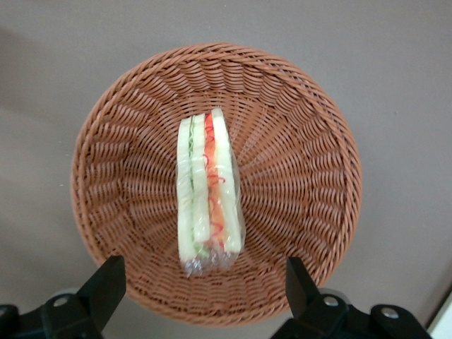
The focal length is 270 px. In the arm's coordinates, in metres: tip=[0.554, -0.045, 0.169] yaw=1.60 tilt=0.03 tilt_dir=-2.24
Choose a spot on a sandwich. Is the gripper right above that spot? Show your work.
Sandwich: at (210, 190)
Spot straight below the gripper: (213, 233)
Offset right in the image ≈ -0.003 m
Offset up in the image ≈ 0.029 m
Image right, in the arm's axes = (cos(yaw), sin(yaw)) = (cos(1.60), sin(1.60)) = (-0.029, 1.000)
Image up, in the arm's axes = (-sin(yaw), cos(yaw)) = (-1.000, -0.029)
Move = offset right × image right + offset up × image up = -0.003 × (-0.029, 1.000) + 0.029 × (-1.000, -0.029) = (-0.029, -0.004) m
New position = tip + move = (0.554, -0.045) + (-0.029, -0.004) = (0.525, -0.049) m
Length of the move = √((-0.029)² + (-0.004)²) = 0.029 m
Lined up (within 0.02 m)? 0.029 ≥ 0.02, so no
